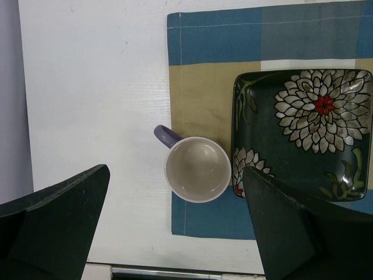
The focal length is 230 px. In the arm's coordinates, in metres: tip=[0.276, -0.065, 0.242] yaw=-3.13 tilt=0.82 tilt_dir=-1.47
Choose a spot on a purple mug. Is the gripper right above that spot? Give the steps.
Purple mug: pixel (197, 169)
Going straight down, the gripper lands at: (193, 146)
Gap right in the picture ≈ 0.006 m
Gap up in the picture ≈ -0.039 m
Picture right, in the arm's axes = (cos(yaw), sin(yaw)) = (cos(-3.13), sin(-3.13)) = (-1.000, -0.012)
Picture up, in the arm's axes = (-sin(yaw), cos(yaw)) = (0.012, -1.000)
Move = gap right · picture right + gap up · picture up = 0.006 · (-1.000, -0.012) + (-0.039) · (0.012, -1.000) = (-0.006, 0.039) m
Target = tip + move = (0.276, -0.065) + (-0.006, 0.039) = (0.270, -0.026) m
Length of the move = √((-0.006)² + 0.039²) = 0.039 m
Lined up (within 0.02 m)? 0.039 ≥ 0.02, so no
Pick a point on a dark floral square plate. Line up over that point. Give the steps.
Dark floral square plate: pixel (303, 131)
Going straight down, the gripper lands at: (193, 146)
Gap right in the picture ≈ 0.166 m
Gap up in the picture ≈ 0.023 m
Picture right, in the arm's axes = (cos(yaw), sin(yaw)) = (cos(-3.13), sin(-3.13)) = (-1.000, -0.012)
Picture up, in the arm's axes = (-sin(yaw), cos(yaw)) = (0.012, -1.000)
Move = gap right · picture right + gap up · picture up = 0.166 · (-1.000, -0.012) + 0.023 · (0.012, -1.000) = (-0.166, -0.025) m
Target = tip + move = (0.276, -0.065) + (-0.166, -0.025) = (0.110, -0.090) m
Length of the move = √((-0.166)² + (-0.025)²) = 0.168 m
Lined up already (within 0.02 m)? 0.168 ≥ 0.02, so no
